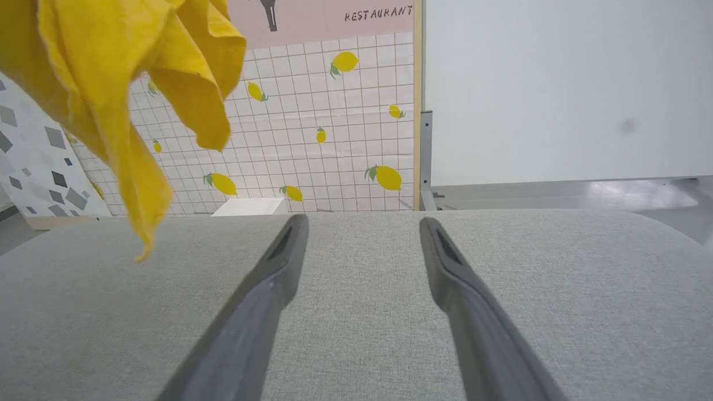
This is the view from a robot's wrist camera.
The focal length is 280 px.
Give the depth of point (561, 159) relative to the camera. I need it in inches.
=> 40.0 in.
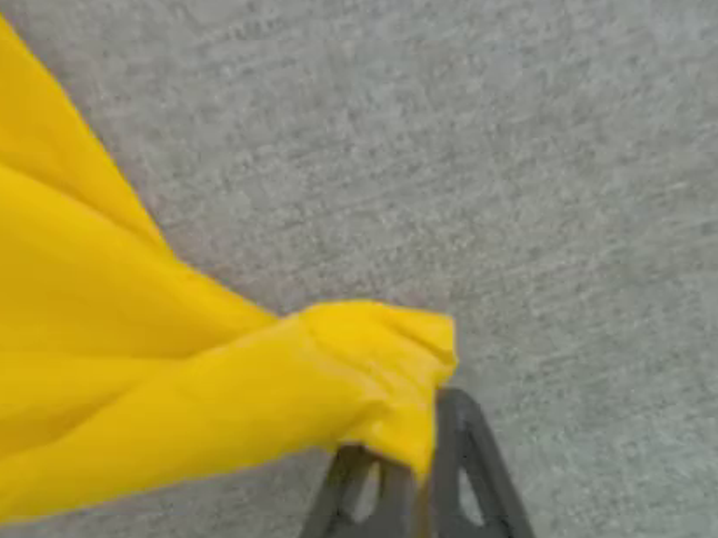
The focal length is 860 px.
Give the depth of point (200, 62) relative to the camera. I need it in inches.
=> 4.7 in.
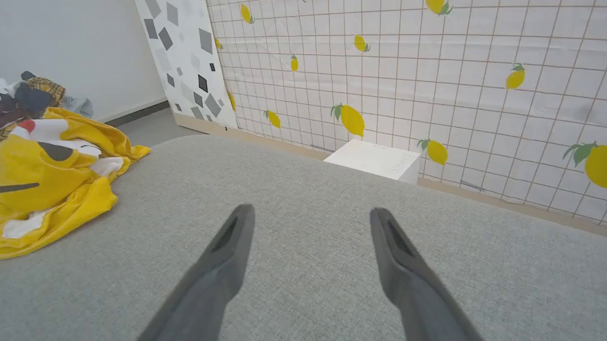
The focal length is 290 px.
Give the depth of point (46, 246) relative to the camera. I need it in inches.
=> 10.8 in.
